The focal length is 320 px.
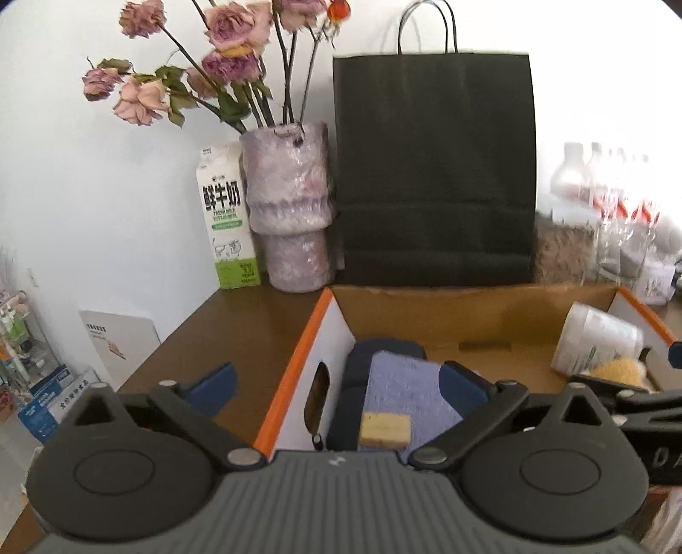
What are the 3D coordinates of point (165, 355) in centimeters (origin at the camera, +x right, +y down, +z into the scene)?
(-21.8, 8.8, 35.3)

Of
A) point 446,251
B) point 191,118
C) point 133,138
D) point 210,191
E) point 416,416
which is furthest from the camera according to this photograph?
point 133,138

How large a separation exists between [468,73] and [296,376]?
378 millimetres

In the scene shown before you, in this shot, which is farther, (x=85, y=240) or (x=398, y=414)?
(x=85, y=240)

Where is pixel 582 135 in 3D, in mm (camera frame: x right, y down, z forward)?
(401, -245, 361)

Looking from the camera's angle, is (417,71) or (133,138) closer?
(417,71)

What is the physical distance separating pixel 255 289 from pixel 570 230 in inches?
18.83

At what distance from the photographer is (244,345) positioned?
0.363 metres

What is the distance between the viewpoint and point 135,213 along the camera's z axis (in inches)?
24.29

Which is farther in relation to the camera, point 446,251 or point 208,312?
point 208,312

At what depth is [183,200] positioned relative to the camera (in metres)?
0.575

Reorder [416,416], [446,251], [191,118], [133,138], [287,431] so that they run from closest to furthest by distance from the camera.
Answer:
1. [287,431]
2. [416,416]
3. [446,251]
4. [191,118]
5. [133,138]

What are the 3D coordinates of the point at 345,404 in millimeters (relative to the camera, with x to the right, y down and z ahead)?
(5, 92, 233)

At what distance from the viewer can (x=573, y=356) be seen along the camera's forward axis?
0.226m

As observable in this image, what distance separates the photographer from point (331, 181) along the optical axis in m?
0.425

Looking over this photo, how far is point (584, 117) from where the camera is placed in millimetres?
346

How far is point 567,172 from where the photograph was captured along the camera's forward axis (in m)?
0.396

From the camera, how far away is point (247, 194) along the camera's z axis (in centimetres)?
43.1

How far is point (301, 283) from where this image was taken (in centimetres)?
46.7

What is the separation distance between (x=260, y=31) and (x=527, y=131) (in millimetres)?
324

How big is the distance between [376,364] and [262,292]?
288 millimetres

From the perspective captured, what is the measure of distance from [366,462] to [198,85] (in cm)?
50.4

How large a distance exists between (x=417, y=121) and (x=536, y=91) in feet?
0.777
